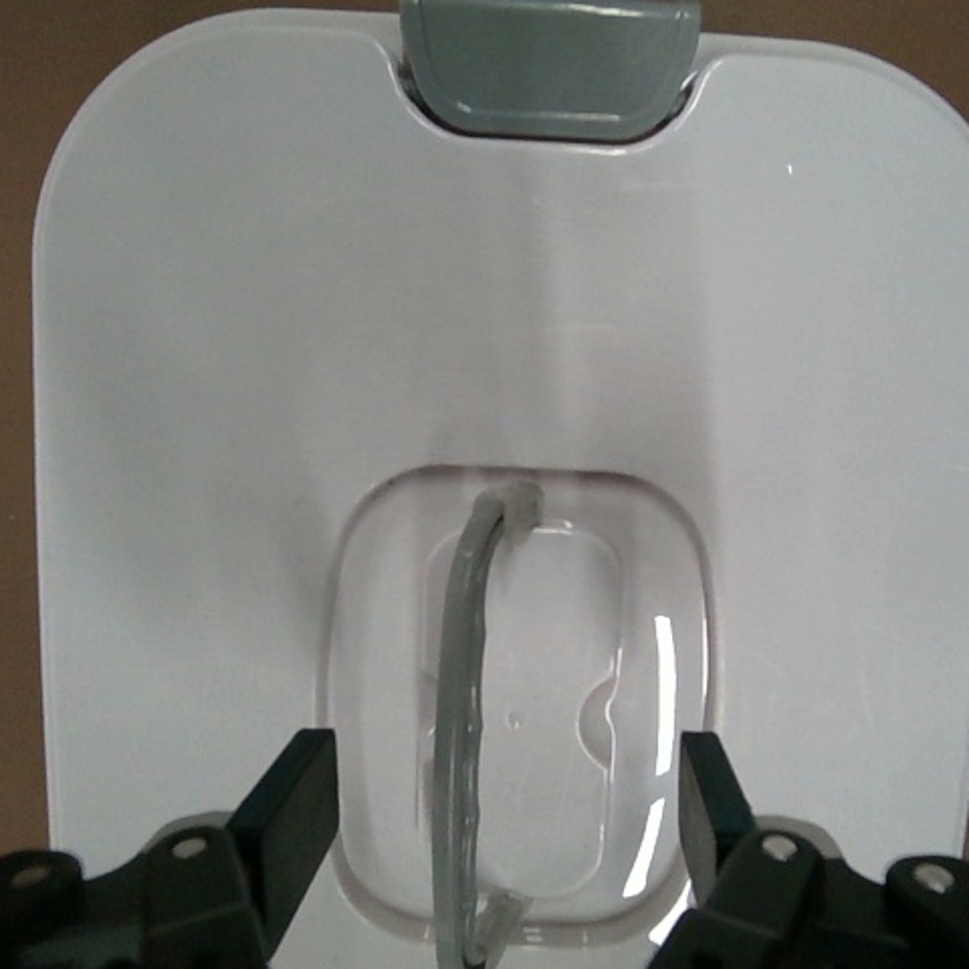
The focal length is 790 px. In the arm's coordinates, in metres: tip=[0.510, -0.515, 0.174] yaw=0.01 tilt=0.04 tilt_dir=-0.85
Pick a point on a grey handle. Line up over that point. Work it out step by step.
Grey handle: pixel (459, 727)
Spot straight below the gripper: (510, 724)
Offset right in the picture ≈ -0.012 m
Offset up in the picture ≈ 0.002 m
Picture right, in the arm's axes = (cos(yaw), sin(yaw)) = (cos(0.01), sin(0.01)) = (1.000, 0.010)
Picture up, in the arm's axes = (-sin(yaw), cos(yaw)) = (-0.010, 1.000)
Move = offset right · picture right + offset up · picture up = -0.012 · (1.000, 0.010) + 0.002 · (-0.010, 1.000) = (-0.012, 0.002) m
Target = tip + move = (0.510, -0.515) + (-0.012, 0.002) = (0.498, -0.513) m
Distance to move = √((-0.012)² + 0.002²) = 0.012 m
Lined up before moving (within 0.02 m)? 0.012 < 0.02, so yes
